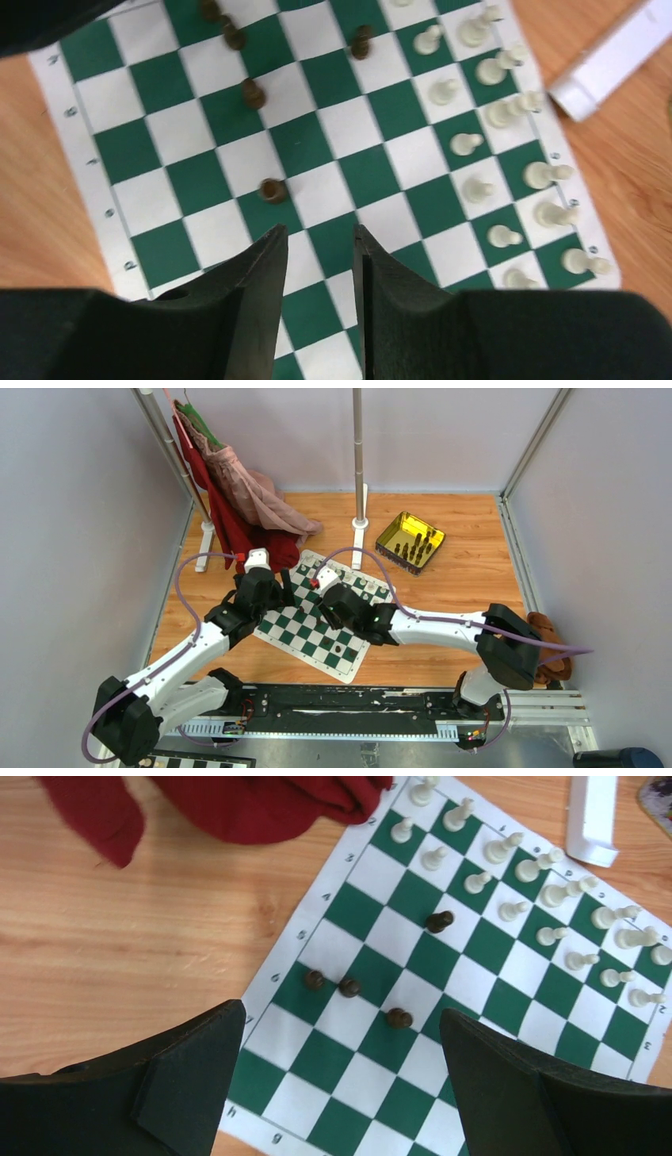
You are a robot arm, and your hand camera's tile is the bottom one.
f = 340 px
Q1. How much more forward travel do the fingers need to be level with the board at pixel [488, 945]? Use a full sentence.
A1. The along-axis distance from the fingertips to the board at pixel [488, 945] works out to 0.12 m.

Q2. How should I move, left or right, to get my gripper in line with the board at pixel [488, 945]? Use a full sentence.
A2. In the photo, the board at pixel [488, 945] is found to the right of the gripper.

